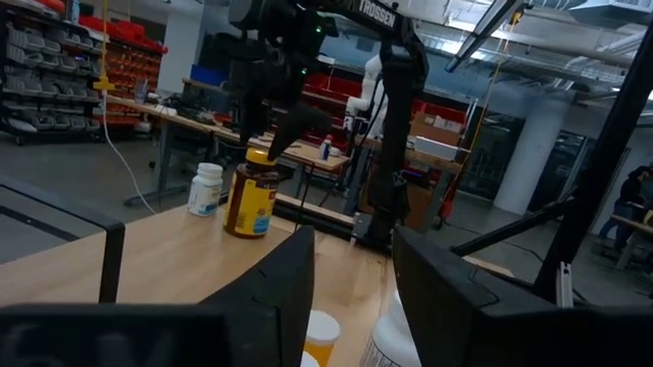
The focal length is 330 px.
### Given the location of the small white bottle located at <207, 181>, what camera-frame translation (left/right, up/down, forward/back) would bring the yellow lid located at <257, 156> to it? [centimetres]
left 9.3 cm, down 3.9 cm and forward 4.0 cm

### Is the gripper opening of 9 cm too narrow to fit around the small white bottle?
no

